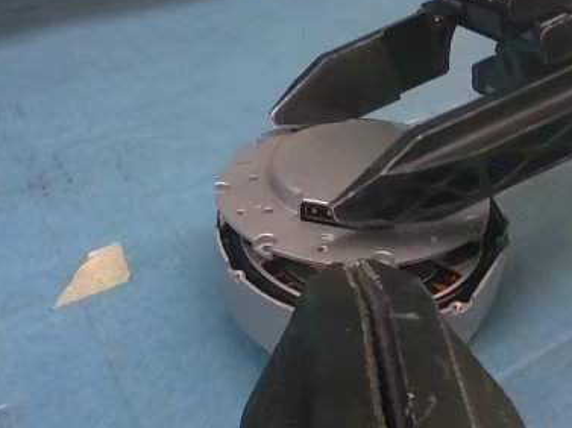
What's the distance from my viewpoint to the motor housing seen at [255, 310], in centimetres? Roughly 17 centimetres.
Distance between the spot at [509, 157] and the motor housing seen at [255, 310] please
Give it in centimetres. I'd say 8 centimetres.
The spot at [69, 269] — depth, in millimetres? The depth is 230 millimetres.
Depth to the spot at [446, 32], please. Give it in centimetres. It's about 21 centimetres away.
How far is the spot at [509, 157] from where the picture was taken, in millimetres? It's 156 millimetres away.
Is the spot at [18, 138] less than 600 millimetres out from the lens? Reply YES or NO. YES.
